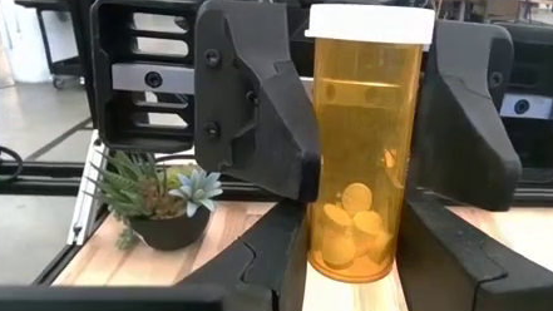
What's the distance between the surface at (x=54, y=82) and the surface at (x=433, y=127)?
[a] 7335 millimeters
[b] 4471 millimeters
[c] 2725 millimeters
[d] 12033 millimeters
b
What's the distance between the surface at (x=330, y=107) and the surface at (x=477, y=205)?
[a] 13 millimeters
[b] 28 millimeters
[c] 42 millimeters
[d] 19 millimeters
c
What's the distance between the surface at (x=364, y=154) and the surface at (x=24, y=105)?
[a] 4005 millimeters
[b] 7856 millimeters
a
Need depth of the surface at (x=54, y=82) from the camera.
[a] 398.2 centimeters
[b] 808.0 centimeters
a
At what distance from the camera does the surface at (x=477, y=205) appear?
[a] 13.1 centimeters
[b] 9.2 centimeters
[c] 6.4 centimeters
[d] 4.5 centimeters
b
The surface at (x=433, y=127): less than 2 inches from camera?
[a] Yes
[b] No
b
